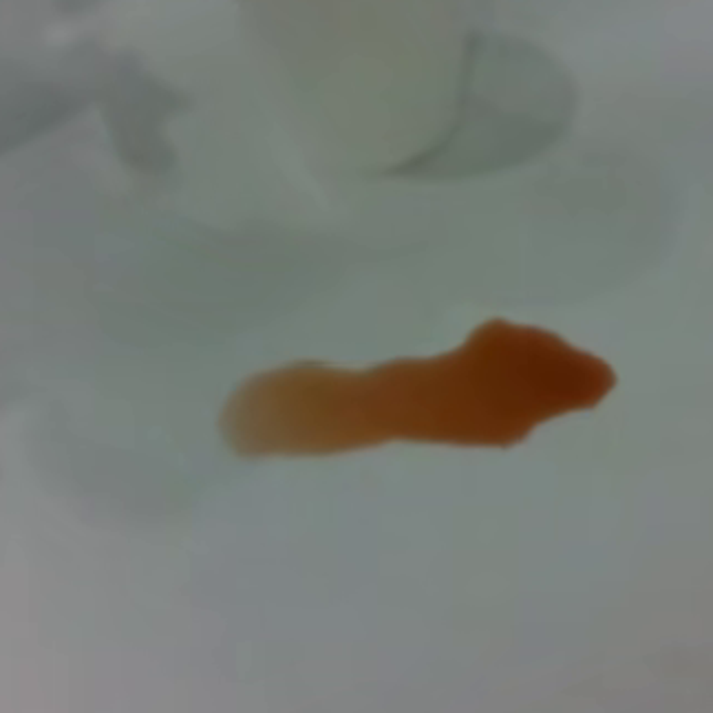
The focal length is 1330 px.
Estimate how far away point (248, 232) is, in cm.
36.8
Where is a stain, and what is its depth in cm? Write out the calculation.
Position in the image: (477, 391)
Endpoints: (235, 394), (615, 379)
Size in the image = sqrt((615 - 235)^2 + (394 - 379)^2) = 380 px
True size ≈ 9.2 cm
Distance from the camera = focal length * true size / size in the image = 1330 * 9.2 / 380 = 32.2 cm
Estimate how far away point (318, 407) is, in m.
0.321
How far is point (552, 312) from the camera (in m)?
0.338
